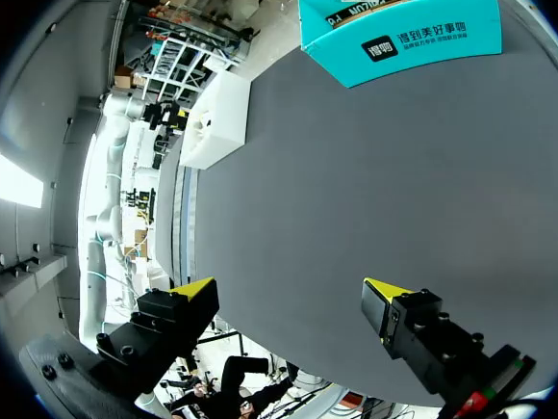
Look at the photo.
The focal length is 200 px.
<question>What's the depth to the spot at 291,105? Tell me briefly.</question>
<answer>Roughly 52.4 centimeters.</answer>
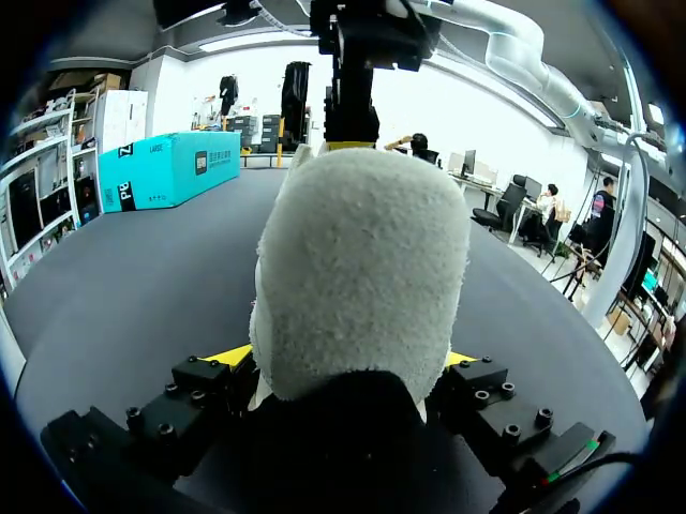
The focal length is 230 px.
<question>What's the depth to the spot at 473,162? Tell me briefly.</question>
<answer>Roughly 251.0 centimeters.</answer>
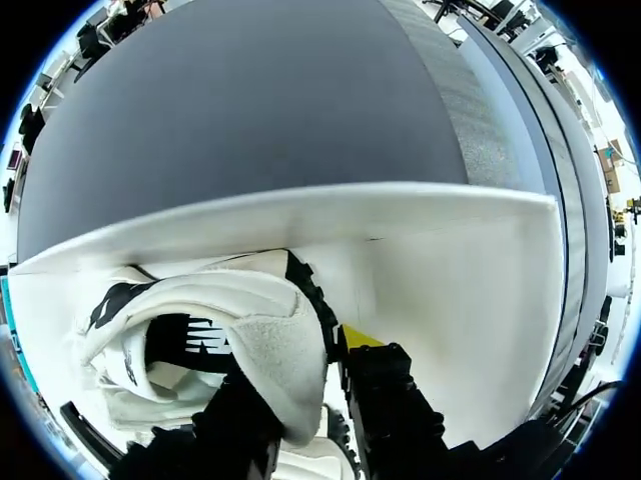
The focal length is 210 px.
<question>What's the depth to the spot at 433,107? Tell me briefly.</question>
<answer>Roughly 17.1 centimeters.</answer>
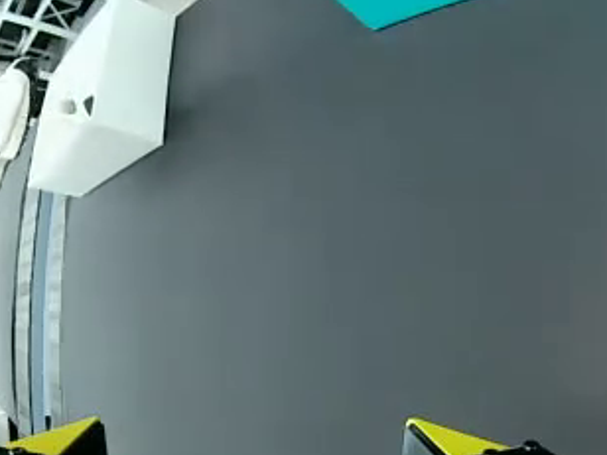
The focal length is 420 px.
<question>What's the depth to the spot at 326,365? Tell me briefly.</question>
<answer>Roughly 40.5 centimeters.</answer>
